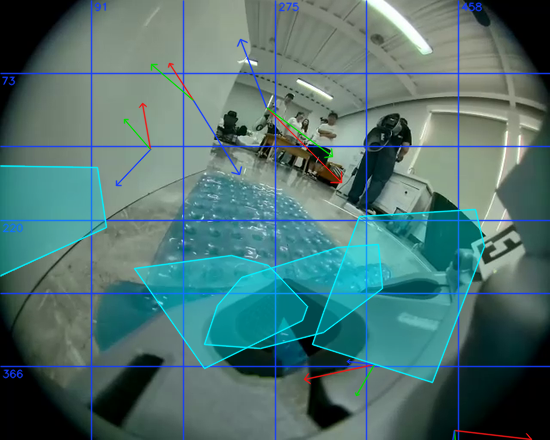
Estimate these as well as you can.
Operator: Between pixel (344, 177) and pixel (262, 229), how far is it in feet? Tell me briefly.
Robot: 10.9 ft or so.
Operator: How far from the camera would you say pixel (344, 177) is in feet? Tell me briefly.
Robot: Looks like 9.7 ft.
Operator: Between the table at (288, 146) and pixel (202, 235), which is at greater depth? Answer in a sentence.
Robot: The table at (288, 146) is further away.
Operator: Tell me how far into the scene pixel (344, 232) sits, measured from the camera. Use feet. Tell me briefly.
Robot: Somewhere near 1.6 ft.
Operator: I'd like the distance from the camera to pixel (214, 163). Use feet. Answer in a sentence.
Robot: Pixel (214, 163) sits about 2.2 ft away.
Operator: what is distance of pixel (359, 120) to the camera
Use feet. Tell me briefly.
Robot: Maybe 10.3 ft.
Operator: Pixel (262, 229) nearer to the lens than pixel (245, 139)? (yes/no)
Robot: yes
